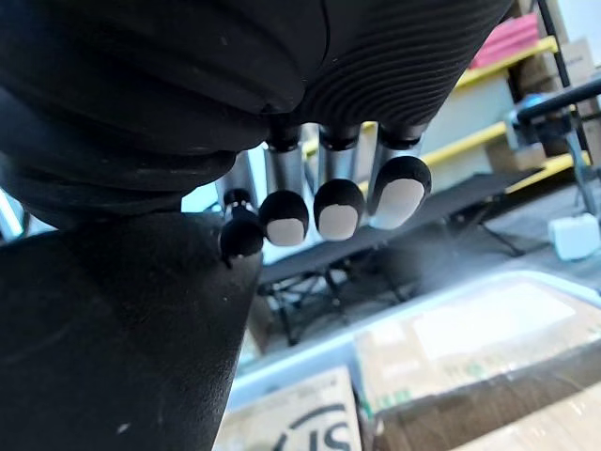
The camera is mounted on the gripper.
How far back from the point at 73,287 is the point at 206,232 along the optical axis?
approximately 3.9 centimetres
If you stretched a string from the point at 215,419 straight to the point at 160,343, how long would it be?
approximately 2.9 centimetres
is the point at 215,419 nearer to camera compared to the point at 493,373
yes
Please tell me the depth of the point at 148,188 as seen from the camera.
approximately 6.4 centimetres
